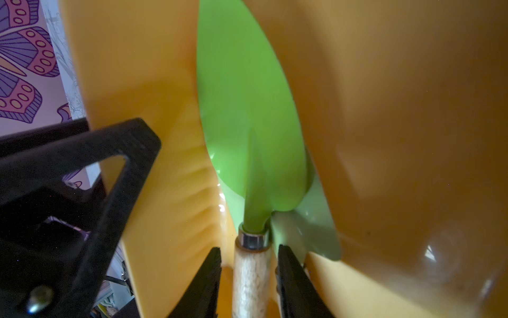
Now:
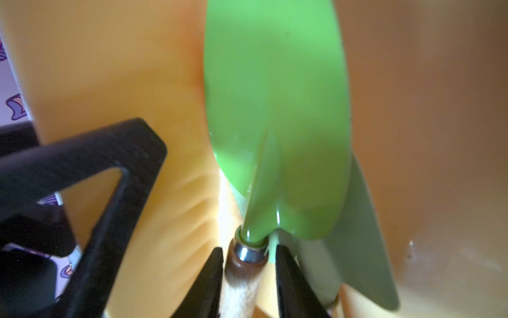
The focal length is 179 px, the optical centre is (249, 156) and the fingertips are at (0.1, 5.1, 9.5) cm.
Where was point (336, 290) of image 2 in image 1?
[304, 256]
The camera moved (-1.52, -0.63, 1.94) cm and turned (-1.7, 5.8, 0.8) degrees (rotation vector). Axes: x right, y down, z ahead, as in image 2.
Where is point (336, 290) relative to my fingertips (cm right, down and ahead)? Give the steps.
Same point in image 1: (304, 256)
Lens distortion: small
With the camera's turn undone = (304, 256) rotated by (1.7, -5.8, -0.8) degrees = (285, 246)
Parallax in x = 285 - 336 = -51 px
Pixels from centre = 285 - 249 = 36 px
Depth = (focal length · move right - pixels from centre · move ahead) / parallax = (179 · (-1.52) - 36 · 1.94) / (-51) = (-272.08 - 69.84) / (-51) = -341.92 / (-51) = 6.7 cm
Right of the camera ≈ 3.3 cm
Down from the camera ≈ 4.7 cm
From the fingertips = (right, down, depth) - fingertips = (3.3, 4.7, 6.7) - (0.1, 5.1, 9.5) = (3.2, -0.4, -2.8) cm
If I closed now, would that point be between the fingertips? maybe
